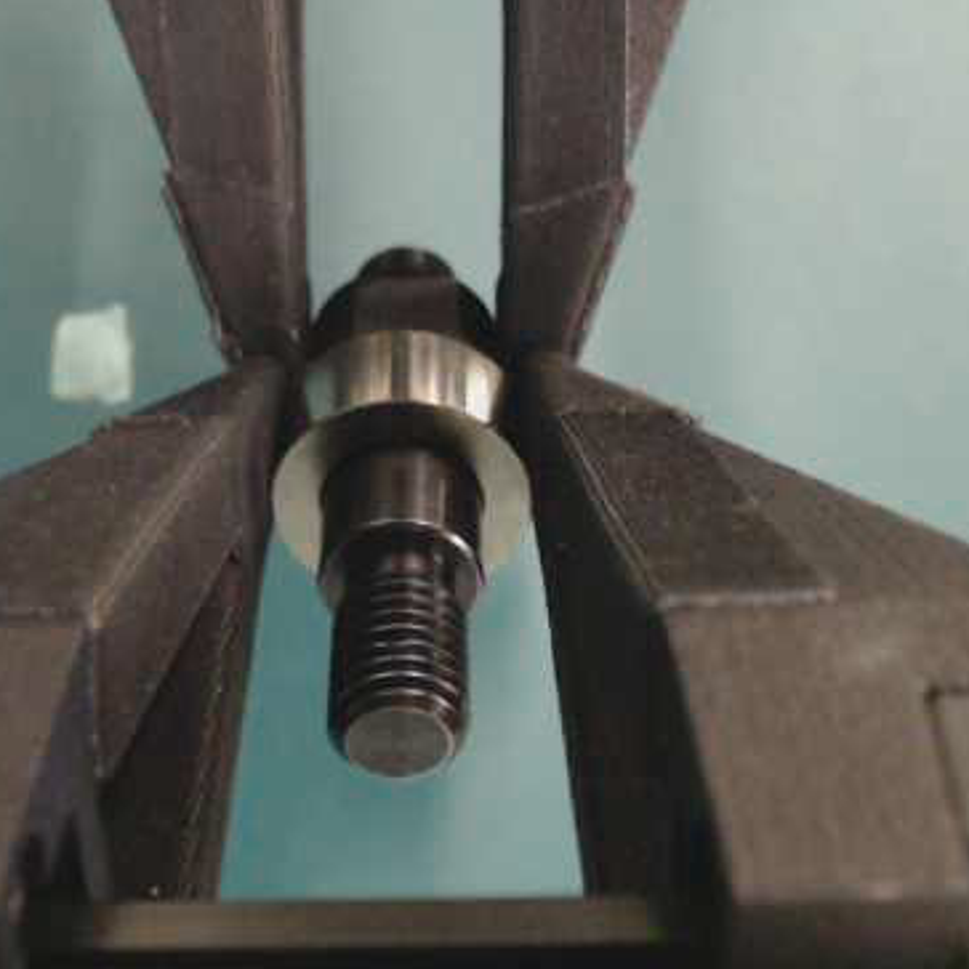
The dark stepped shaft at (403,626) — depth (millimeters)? The depth of the dark stepped shaft at (403,626) is 147 mm.
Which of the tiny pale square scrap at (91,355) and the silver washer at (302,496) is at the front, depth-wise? Out of the tiny pale square scrap at (91,355) and the silver washer at (302,496), closest to the camera is the silver washer.
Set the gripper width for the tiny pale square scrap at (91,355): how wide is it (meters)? The width of the tiny pale square scrap at (91,355) is 0.013 m.
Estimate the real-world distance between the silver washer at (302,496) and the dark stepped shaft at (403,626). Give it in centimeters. The actual distance between the silver washer at (302,496) and the dark stepped shaft at (403,626) is close to 2.3 cm.
